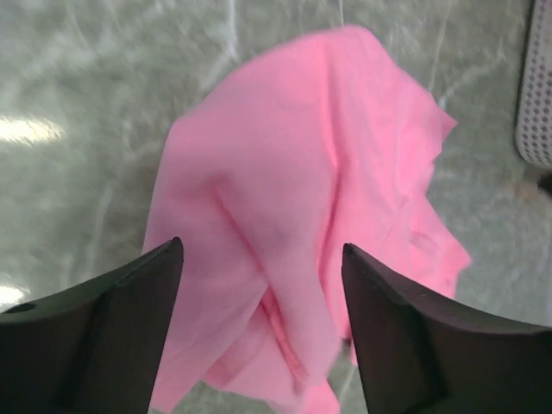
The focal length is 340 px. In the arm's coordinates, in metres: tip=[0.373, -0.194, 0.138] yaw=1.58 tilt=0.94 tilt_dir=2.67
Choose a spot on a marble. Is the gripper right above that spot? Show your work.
Marble: pixel (100, 73)
Where the gripper would land: (202, 228)
Gap right in the picture ≈ -0.052 m
Gap up in the picture ≈ 0.097 m
Picture right, in the arm's axes = (cos(yaw), sin(yaw)) = (cos(1.58), sin(1.58)) = (-0.009, 1.000)
Picture up, in the arm's axes = (-sin(yaw), cos(yaw)) = (-1.000, -0.009)
Move = gap right * picture right + gap up * picture up = -0.052 * (-0.009, 1.000) + 0.097 * (-1.000, -0.009) = (-0.097, -0.053) m
Goal = tip + move = (0.373, -0.194) + (-0.097, -0.053) = (0.276, -0.247) m
Length of the move = sqrt((-0.097)^2 + (-0.053)^2) = 0.111 m
Lined up (within 0.02 m)? 0.111 >= 0.02, so no
